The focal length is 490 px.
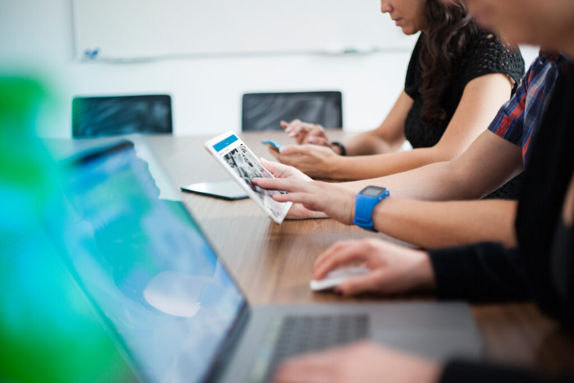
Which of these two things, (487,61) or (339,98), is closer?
(487,61)

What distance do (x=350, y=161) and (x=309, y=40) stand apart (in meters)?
2.39

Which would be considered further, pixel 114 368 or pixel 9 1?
pixel 9 1

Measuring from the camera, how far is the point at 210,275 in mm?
671

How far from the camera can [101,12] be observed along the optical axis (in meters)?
3.58

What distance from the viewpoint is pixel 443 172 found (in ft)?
3.49

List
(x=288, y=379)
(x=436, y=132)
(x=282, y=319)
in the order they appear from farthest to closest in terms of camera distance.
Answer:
1. (x=436, y=132)
2. (x=282, y=319)
3. (x=288, y=379)

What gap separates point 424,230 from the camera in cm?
74

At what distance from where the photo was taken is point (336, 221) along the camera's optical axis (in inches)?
36.6

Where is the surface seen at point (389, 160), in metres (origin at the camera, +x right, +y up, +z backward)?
(0.28, 0.08, -1.34)

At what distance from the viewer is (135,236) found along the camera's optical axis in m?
0.62

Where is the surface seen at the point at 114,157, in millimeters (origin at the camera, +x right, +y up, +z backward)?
(-233, 46, -661)

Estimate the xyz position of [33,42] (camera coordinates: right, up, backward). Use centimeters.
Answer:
(-193, 114, -373)

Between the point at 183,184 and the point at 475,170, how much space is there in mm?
722

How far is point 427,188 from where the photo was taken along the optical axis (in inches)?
40.9

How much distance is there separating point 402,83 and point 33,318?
10.8 feet

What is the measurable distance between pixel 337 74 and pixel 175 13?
4.13 ft

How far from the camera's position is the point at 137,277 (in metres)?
0.63

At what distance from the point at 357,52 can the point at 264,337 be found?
129 inches

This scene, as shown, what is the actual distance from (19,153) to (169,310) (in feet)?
0.87

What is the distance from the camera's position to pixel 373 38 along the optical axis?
11.4ft

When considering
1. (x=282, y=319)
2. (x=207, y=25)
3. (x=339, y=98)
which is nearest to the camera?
(x=282, y=319)

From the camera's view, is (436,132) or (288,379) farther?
(436,132)
